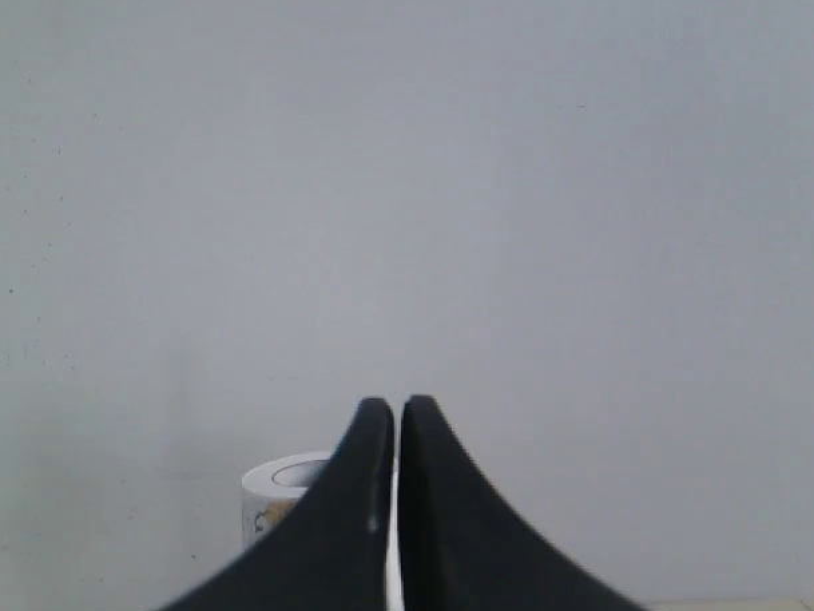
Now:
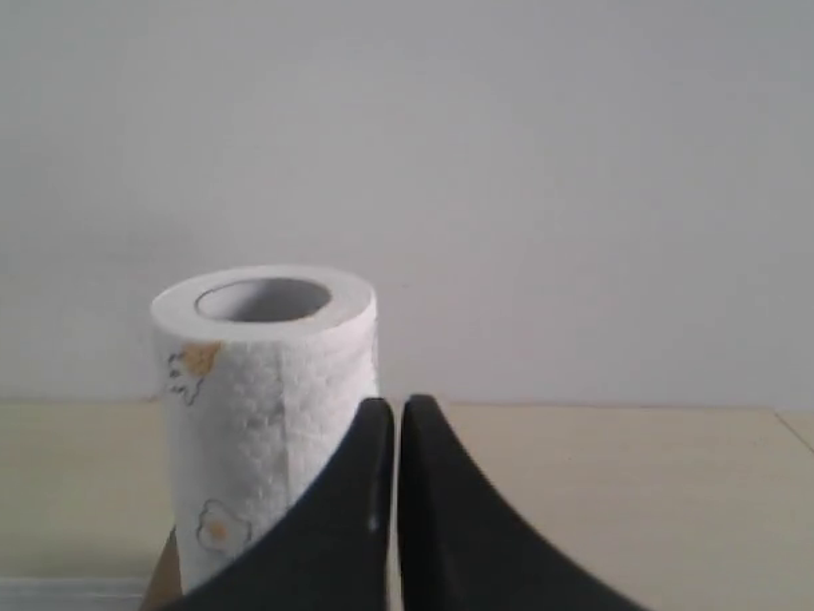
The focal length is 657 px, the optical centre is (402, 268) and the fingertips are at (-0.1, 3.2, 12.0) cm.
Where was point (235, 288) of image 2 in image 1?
[301, 467]
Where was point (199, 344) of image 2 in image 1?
[279, 502]
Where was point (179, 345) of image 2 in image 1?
[264, 505]
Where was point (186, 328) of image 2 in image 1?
[268, 491]
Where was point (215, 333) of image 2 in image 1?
[291, 493]
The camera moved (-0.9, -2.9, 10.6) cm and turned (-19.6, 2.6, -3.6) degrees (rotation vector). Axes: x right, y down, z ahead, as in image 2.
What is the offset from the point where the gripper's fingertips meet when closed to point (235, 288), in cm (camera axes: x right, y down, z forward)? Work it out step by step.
In image 1: (301, 467)
Lens distortion: small
Without the rotation = (301, 467) rotated by (19.6, -2.6, 3.6) degrees = (270, 230)
Disparity in y = 230 - 288 = -58 px
Pixels from centre = 230 - 268 = -38 px
Depth = (focal length · move down - pixels from centre · move ahead) / disparity = (657 · (-2.9) - (-38) · 10.6) / (-58) = (-1905.3 - (-402.8)) / (-58) = -1502.5 / (-58) = 25.9 cm
Right of the camera = (x - centre x) · depth / focal length = (235 - 402) · 25.9 / 657 = -6.6 cm
Down from the camera = (y - centre y) · depth / focal length = (288 - 268) · 25.9 / 657 = 0.8 cm
Offset = (right, down, depth) - fingertips = (-6.6, 0.8, 25.9) - (-0.1, 3.2, 12.0) = (-6.5, -2.4, 13.9) cm
Between the fingers? no
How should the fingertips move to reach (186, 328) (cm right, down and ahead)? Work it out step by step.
In image 1: (268, 491)
Lens distortion: small
Without the rotation = (268, 491) rotated by (19.6, -2.6, 3.6) degrees = (238, 250)
Disparity in y = 250 - 328 = -78 px
Pixels from centre = 250 - 268 = -18 px
Depth = (focal length · move down - pixels from centre · move ahead) / disparity = (657 · (-2.9) - (-18) · 10.6) / (-78) = (-1905.3 - (-190.8)) / (-78) = -1714.5 / (-78) = 22.0 cm
Right of the camera = (x - centre x) · depth / focal length = (186 - 402) · 22.0 / 657 = -7.2 cm
Down from the camera = (y - centre y) · depth / focal length = (328 - 268) · 22.0 / 657 = 2.0 cm
Offset = (right, down, depth) - fingertips = (-7.2, 2.0, 22.0) - (-0.1, 3.2, 12.0) = (-7.1, -1.2, 10.0) cm
Between the fingers? no
